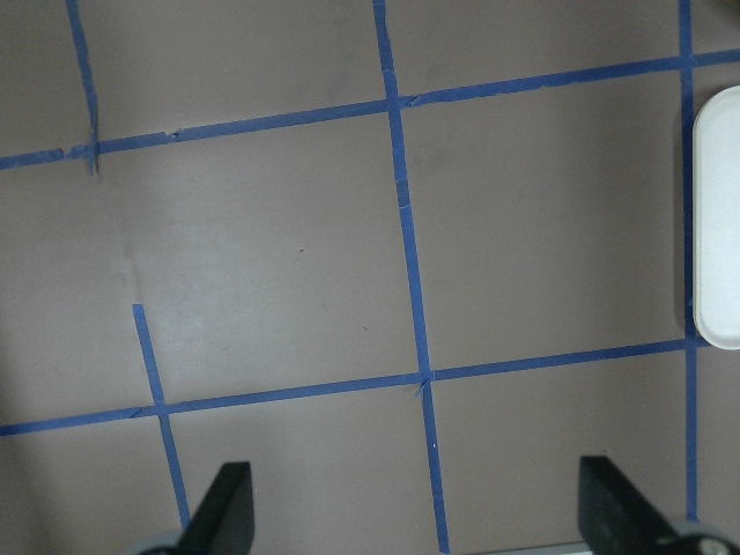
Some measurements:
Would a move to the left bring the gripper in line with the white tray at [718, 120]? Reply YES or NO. NO
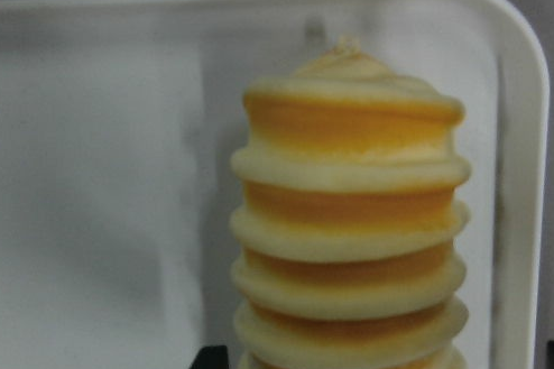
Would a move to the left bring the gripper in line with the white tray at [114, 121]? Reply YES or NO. YES
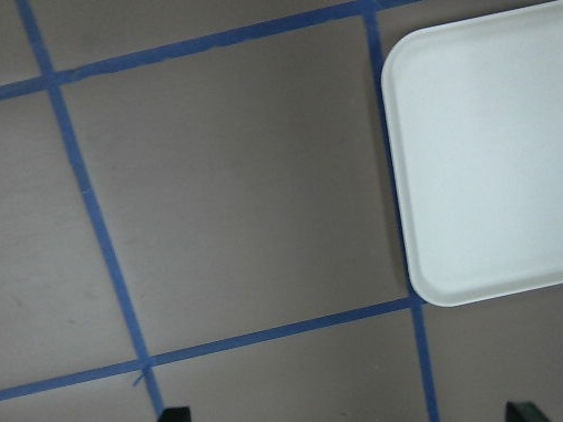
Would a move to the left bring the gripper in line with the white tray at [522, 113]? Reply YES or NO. NO
